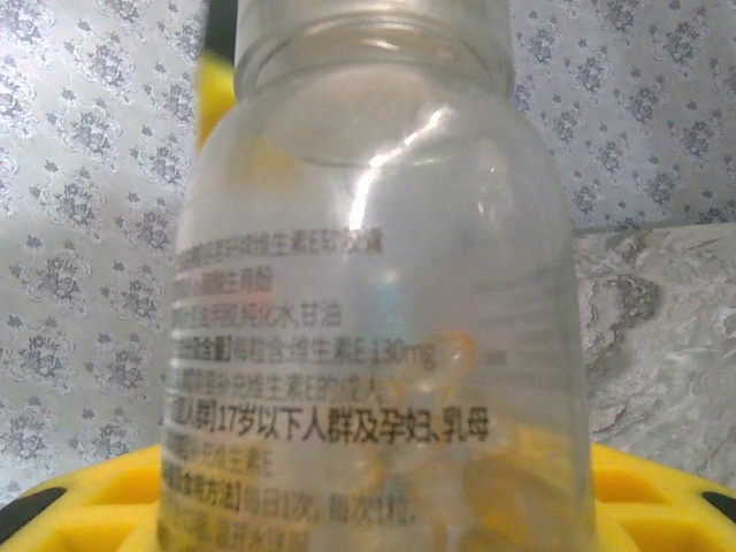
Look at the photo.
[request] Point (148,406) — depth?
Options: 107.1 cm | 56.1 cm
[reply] 56.1 cm
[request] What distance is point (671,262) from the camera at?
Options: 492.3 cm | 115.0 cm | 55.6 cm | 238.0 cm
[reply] 55.6 cm
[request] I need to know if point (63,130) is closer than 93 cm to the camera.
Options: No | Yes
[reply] Yes
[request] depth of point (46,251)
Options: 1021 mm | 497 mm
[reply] 497 mm
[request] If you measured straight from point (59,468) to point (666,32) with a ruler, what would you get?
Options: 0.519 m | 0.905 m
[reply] 0.905 m
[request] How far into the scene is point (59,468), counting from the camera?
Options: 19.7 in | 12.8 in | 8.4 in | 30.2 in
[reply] 19.7 in
